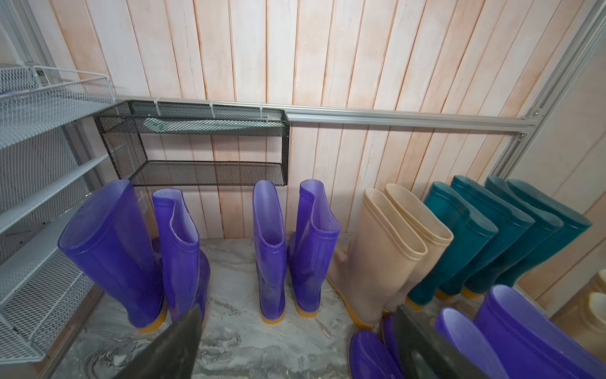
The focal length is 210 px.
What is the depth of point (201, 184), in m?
0.43
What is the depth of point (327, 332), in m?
0.47
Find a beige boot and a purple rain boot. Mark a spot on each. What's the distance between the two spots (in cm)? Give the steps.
Beige boot: pixel (369, 273), depth ≈ 40.3 cm
Purple rain boot: pixel (312, 242), depth ≈ 35.2 cm
Gap in the image plane ≈ 12.9 cm
Depth gap = 40.3 − 35.2 = 5.1 cm
Straight-line distance = √(gap in the image plane² + depth gap²) = √(12.9² + 5.1²) = 13.9 cm
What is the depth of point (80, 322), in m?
0.45
